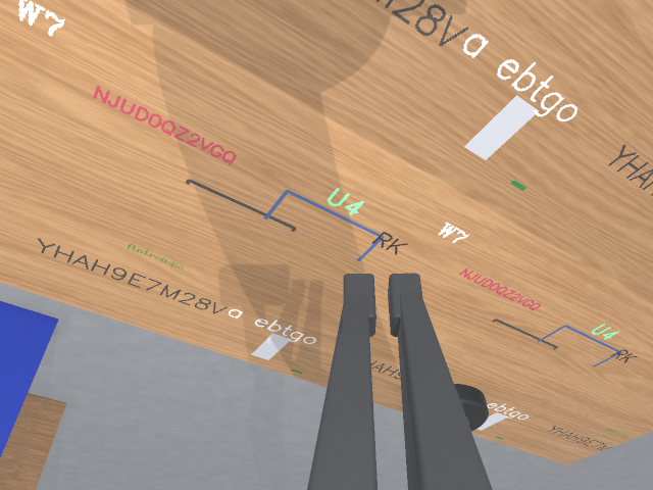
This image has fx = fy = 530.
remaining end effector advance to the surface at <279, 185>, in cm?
18.2 cm
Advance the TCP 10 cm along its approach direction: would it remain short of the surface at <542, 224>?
yes
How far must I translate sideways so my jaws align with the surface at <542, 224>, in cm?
right by 14.2 cm
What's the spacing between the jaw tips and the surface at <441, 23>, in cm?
19.3 cm
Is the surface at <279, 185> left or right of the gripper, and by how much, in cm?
left by 5.1 cm
